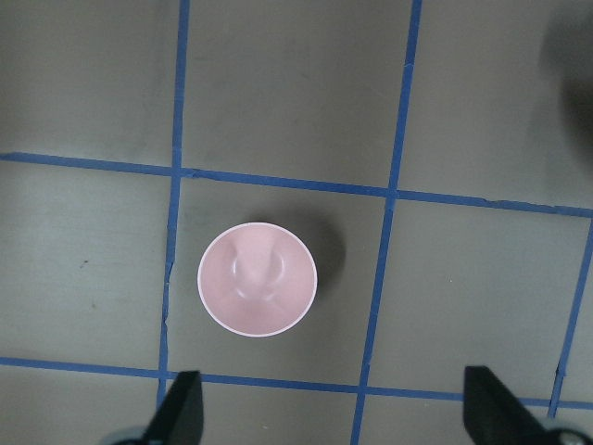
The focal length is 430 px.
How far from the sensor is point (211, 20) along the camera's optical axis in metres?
0.43

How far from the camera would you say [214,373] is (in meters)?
0.50

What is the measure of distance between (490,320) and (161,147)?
0.42 metres

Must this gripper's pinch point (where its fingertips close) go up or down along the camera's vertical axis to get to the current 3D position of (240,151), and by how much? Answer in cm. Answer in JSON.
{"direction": "up", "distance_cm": 13.5}

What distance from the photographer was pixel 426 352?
1.648 feet

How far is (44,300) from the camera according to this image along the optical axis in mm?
477

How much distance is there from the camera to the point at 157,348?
492mm

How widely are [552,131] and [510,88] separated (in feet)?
0.22

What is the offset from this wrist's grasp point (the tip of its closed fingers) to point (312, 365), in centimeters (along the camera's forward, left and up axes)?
(34.1, -0.5, -10.7)

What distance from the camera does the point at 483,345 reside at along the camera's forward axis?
50.3 cm

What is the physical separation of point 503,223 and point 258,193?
0.897 ft

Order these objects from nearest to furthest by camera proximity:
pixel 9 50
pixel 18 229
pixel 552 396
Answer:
1. pixel 9 50
2. pixel 18 229
3. pixel 552 396

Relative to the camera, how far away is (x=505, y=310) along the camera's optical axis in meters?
0.50

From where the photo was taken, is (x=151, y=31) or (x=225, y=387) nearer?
(x=151, y=31)

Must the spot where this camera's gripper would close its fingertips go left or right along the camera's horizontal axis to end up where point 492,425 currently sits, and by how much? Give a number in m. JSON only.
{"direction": "right", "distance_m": 0.044}

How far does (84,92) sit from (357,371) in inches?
16.81

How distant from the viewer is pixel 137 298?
0.48m

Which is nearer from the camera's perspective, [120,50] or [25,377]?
[120,50]

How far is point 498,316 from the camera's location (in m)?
0.50

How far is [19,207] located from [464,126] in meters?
0.48

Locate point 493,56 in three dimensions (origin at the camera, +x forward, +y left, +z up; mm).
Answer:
(448, -204, 175)

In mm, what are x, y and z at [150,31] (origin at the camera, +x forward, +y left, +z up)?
(434, 149, 195)

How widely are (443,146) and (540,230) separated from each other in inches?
5.82

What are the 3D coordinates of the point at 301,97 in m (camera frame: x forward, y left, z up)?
(0.450, -0.004, 0.132)

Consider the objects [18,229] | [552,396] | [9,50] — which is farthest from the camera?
[552,396]

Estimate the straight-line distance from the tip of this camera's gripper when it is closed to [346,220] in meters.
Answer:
0.32
